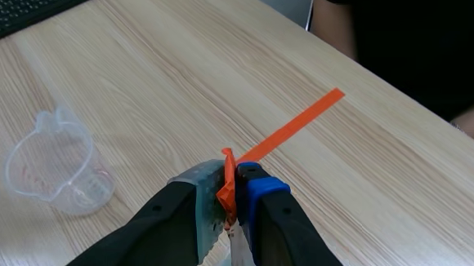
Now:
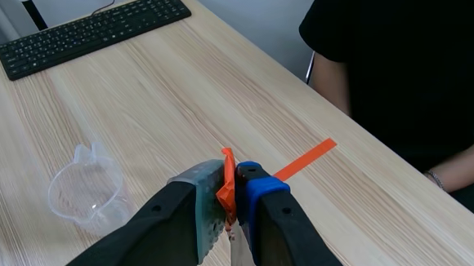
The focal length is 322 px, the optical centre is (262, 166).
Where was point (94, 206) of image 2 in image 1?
[70, 182]
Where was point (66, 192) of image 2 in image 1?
[32, 167]
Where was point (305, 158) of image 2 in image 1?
[309, 113]
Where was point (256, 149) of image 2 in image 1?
[252, 106]
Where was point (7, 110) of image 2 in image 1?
out of view
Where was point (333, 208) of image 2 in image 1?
[345, 167]
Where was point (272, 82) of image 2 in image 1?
[267, 30]
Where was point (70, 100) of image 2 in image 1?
[40, 67]
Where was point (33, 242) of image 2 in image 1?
[5, 227]
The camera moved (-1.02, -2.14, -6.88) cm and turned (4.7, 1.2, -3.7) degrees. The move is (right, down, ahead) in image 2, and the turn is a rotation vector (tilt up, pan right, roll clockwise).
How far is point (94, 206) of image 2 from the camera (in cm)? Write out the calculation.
Same point in image 1: (70, 182)
Lens distortion: small
Without the rotation = (70, 182) rotated by (-4.7, -1.2, 3.7) degrees = (58, 196)
Shift in x = 58 − 94 = -36 px
Pixels from centre = 58 − 262 = -204 px
Depth = (focal length × move right − pixels from centre × move ahead) ÷ shift = (322 × (-1.02) − (-204) × (-6.88)) ÷ (-36) = (-328.44 − 1403.52) ÷ (-36) = -1731.96 ÷ (-36) = 48.1 cm
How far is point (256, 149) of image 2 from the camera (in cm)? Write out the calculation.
Same point in image 1: (252, 106)
Lens distortion: small
Without the rotation = (252, 106) rotated by (-4.7, -1.2, 3.7) degrees = (248, 132)
Shift in y = 132 − 149 = -17 px
Pixels from centre = 132 − 166 = -34 px
Depth = (focal length × move down − pixels from centre × move ahead) ÷ shift = (322 × (-2.14) − (-34) × (-6.88)) ÷ (-17) = (-689.08 − 233.92) ÷ (-17) = -923 ÷ (-17) = 54.3 cm
